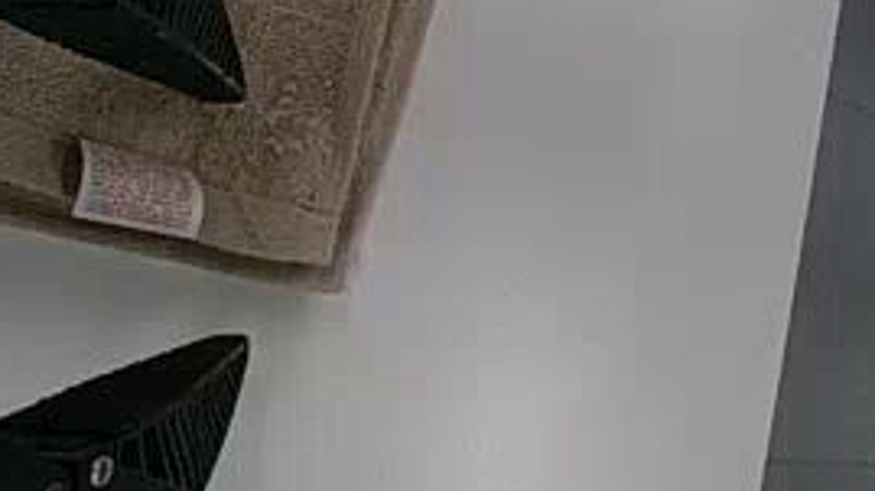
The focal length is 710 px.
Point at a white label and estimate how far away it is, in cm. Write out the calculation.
Location: (141, 190)
Endpoints: (133, 229), (146, 159)
Apparent size = √((146 - 133)² + (229 - 159)²) = 71 px
Real size ≈ 1.7 cm
Depth = focal length × real size / apparent size = 710 × 1.7 / 71 = 17.0 cm
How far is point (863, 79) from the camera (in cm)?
163.3
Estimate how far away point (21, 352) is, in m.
0.182
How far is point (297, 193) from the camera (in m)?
0.194
